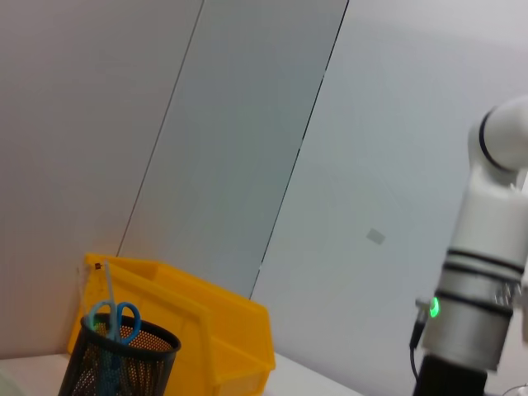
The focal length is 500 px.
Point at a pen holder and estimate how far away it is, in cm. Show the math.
Pixel: (116, 359)
Edges: (72, 352), (170, 371)
Size in the image = sqrt((170 - 72)^2 + (371 - 352)^2) = 100 px
Physical size ≈ 7.6 cm
Distance from the camera = focal length * physical size / size in the image = 500 * 7.6 / 100 = 38.0 cm
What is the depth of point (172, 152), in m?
0.683
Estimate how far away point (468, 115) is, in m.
0.889
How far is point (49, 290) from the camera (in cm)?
56.7
